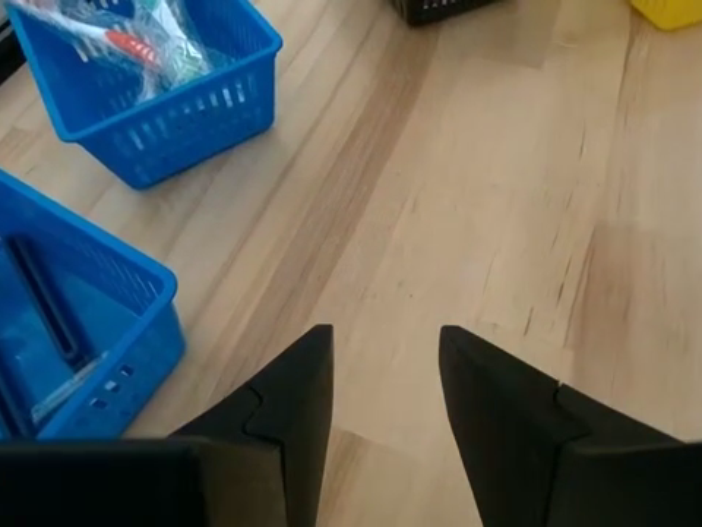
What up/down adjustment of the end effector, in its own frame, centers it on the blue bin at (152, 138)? Up 3.6 centimeters.
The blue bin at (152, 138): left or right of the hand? Left.
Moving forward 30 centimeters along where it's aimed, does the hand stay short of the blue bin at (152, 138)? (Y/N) N.
